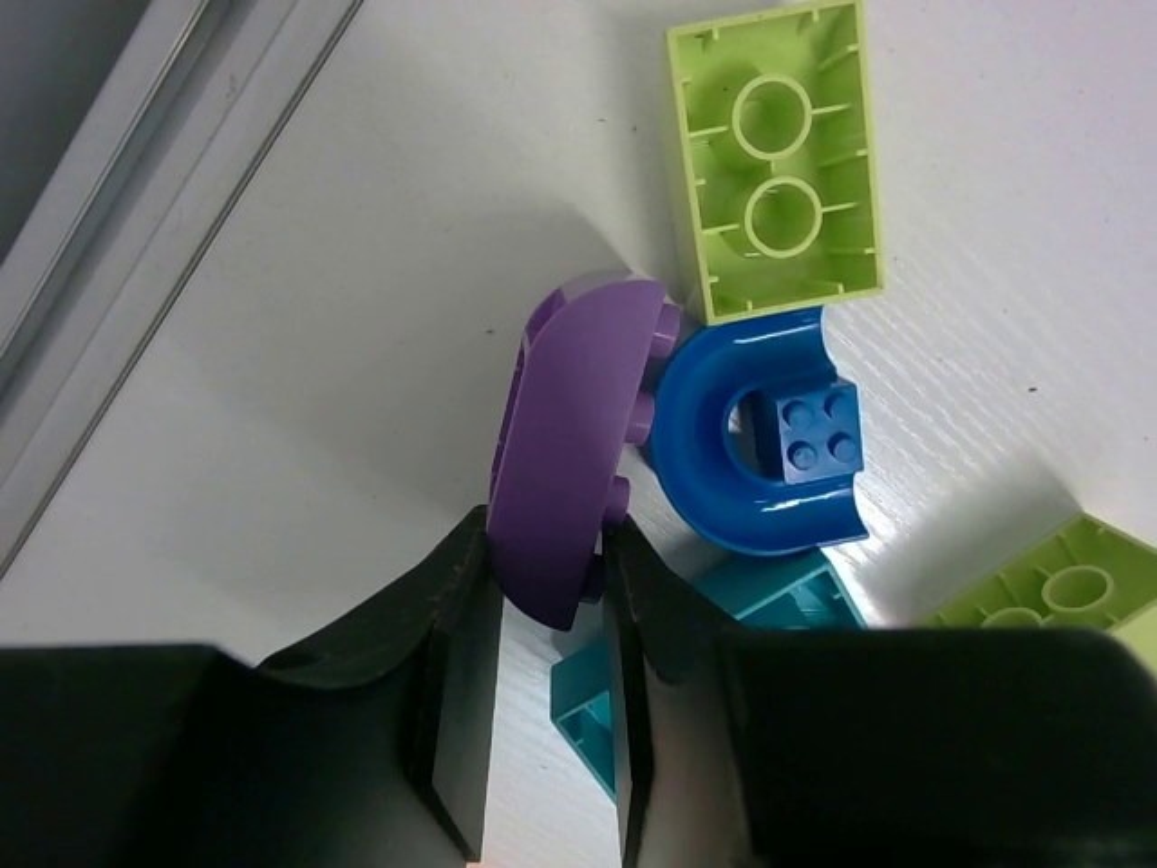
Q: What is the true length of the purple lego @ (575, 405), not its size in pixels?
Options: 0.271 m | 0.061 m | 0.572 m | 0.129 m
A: 0.061 m
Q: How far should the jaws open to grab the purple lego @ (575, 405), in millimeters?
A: 20 mm.
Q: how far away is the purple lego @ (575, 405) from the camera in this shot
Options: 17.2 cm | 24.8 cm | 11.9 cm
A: 11.9 cm
